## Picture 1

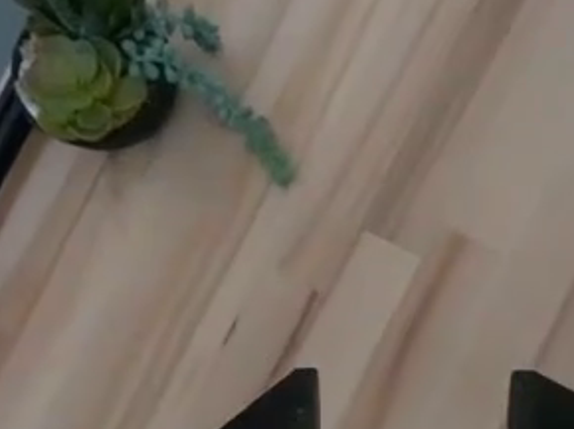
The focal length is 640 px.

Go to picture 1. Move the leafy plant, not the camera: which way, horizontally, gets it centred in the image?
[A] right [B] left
A

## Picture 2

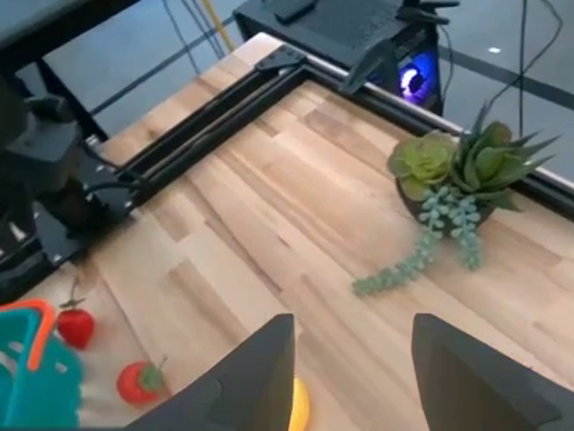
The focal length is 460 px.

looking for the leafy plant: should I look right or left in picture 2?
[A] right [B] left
A

